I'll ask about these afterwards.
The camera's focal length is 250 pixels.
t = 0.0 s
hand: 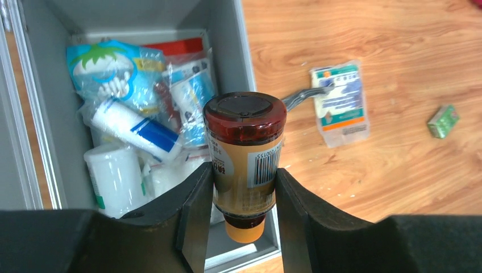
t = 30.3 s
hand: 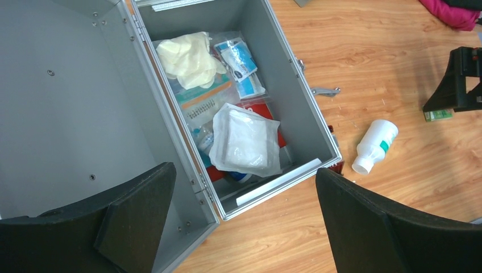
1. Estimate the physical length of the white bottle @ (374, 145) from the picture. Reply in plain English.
It's 11 cm long.
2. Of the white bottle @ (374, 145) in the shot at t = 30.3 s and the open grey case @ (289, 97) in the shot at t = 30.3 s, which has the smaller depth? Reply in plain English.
Should be the open grey case.
